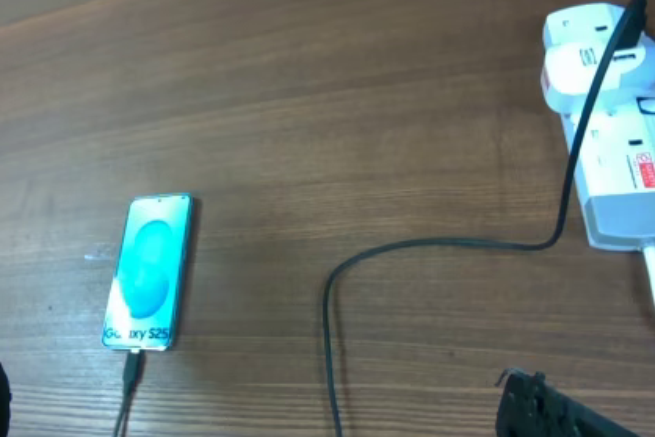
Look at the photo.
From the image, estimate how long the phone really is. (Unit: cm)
14.5
